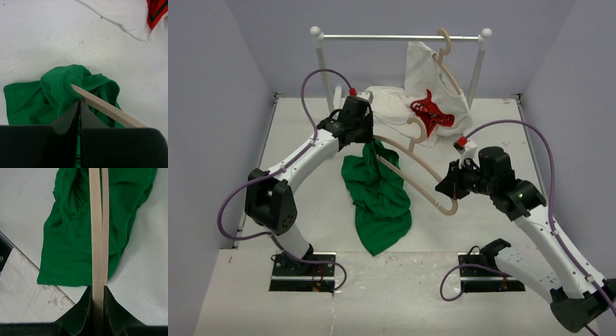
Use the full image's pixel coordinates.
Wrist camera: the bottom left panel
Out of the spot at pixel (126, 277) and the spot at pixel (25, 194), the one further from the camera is the spot at pixel (25, 194).
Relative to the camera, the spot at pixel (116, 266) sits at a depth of 346 millimeters.
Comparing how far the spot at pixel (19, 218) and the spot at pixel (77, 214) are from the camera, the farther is the spot at pixel (19, 218).
